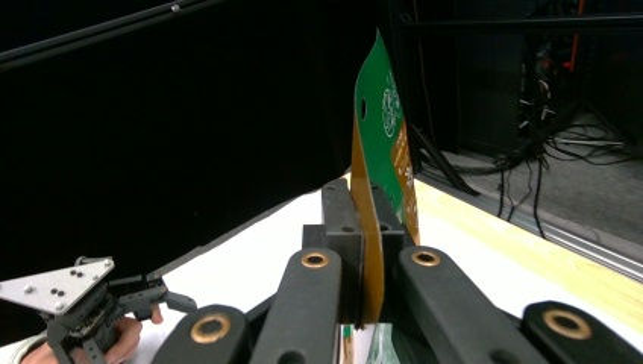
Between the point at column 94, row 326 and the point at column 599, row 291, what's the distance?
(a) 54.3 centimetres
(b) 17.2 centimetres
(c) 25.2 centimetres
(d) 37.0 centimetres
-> a
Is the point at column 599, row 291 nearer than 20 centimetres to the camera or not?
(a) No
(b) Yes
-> a
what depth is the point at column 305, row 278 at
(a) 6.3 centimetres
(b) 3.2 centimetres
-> a
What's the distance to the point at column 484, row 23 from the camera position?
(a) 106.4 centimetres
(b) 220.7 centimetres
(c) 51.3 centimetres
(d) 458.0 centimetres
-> a
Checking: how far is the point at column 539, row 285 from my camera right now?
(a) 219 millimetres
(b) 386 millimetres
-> b
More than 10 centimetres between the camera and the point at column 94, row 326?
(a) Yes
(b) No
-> a
